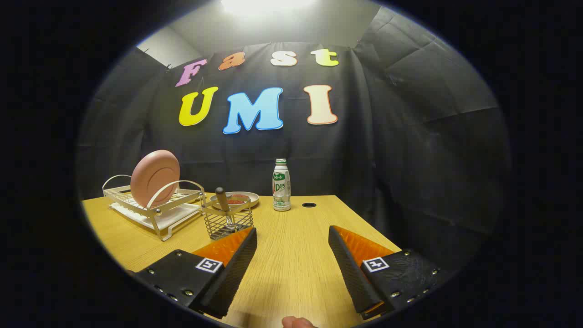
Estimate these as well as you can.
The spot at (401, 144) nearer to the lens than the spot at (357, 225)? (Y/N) N
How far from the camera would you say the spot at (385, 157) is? 65.5 cm
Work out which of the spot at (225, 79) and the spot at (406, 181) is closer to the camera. the spot at (406, 181)
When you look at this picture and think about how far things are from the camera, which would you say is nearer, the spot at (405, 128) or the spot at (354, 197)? the spot at (405, 128)
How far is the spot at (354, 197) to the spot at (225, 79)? 115.6 cm
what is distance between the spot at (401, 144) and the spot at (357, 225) 48.3 cm
